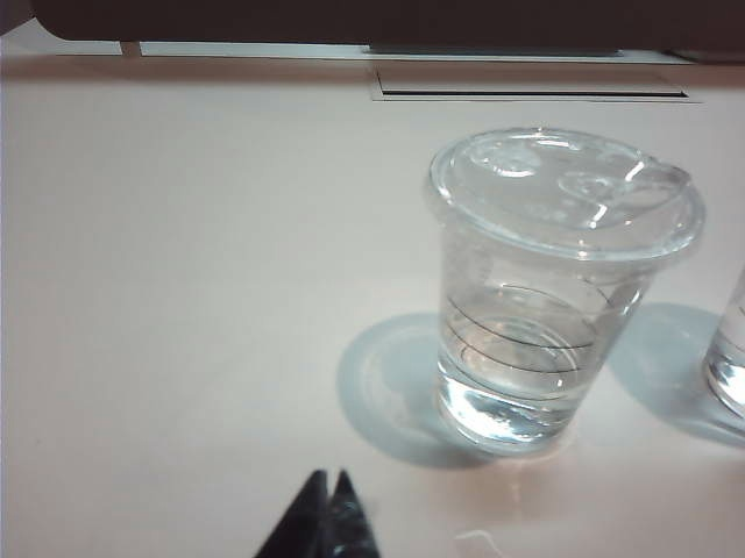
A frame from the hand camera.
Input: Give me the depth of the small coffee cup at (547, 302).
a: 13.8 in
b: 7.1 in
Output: b: 7.1 in
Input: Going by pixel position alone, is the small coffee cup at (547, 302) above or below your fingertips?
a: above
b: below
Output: a: above
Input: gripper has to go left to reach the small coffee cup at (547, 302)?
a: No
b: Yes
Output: a: No
